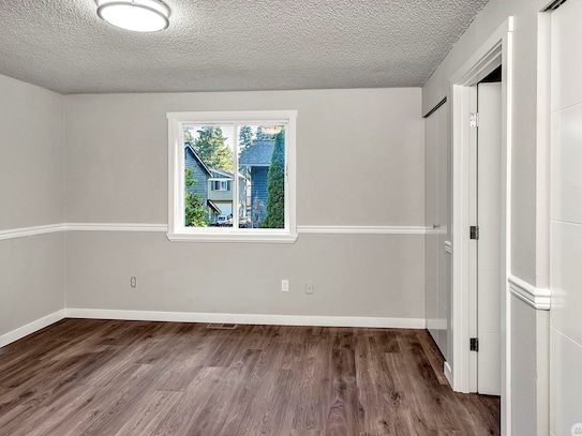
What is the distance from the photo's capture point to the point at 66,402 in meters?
2.55

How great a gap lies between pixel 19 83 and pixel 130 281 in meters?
2.07

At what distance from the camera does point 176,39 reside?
2700mm

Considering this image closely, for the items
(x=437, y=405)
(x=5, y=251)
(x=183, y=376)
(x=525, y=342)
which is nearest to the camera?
(x=525, y=342)

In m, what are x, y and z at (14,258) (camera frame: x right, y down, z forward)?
(-2.44, 0.36, 3.67)

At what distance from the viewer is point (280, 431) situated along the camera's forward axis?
2.19 meters

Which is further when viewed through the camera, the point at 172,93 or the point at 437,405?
the point at 172,93

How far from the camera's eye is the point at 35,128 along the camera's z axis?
389cm

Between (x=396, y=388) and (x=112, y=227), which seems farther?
(x=112, y=227)

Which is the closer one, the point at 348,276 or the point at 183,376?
the point at 183,376

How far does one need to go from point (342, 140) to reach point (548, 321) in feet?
8.77

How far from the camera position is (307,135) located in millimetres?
3937

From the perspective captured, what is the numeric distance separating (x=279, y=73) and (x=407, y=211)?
5.74ft

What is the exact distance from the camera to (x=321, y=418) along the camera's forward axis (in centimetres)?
231

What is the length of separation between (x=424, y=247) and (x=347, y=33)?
2149mm

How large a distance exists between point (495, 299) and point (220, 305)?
8.53 ft

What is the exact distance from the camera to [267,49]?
2.87 m

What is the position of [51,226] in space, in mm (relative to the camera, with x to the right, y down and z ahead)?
(-2379, 86, 4119)

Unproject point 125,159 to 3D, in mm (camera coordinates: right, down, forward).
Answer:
(-1680, -601, 4189)

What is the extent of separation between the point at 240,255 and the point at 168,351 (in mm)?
1133

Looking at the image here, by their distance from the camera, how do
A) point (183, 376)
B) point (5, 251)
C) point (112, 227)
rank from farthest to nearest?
point (112, 227) > point (5, 251) > point (183, 376)

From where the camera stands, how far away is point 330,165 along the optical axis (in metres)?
3.92

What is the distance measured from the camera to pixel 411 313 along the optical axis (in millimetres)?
3886
